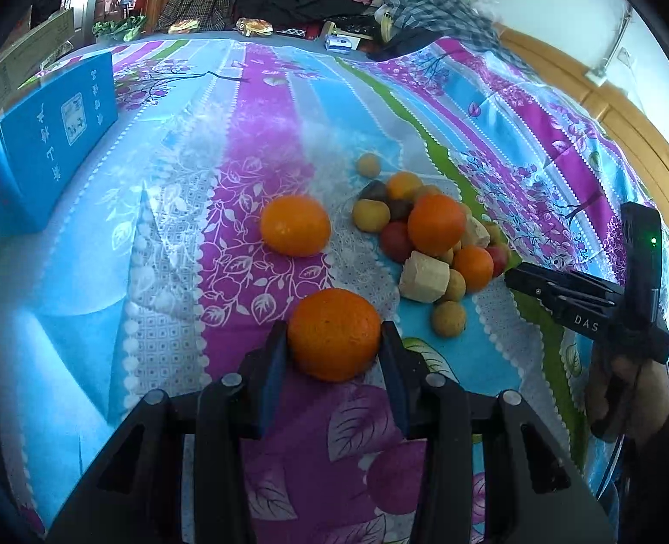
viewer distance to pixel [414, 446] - 0.105 metres
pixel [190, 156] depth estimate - 0.161 metres
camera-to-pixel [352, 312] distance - 0.107 metres
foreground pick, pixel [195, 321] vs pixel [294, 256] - pixel [195, 321]
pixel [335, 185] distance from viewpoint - 0.205 metres
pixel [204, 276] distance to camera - 0.123 metres
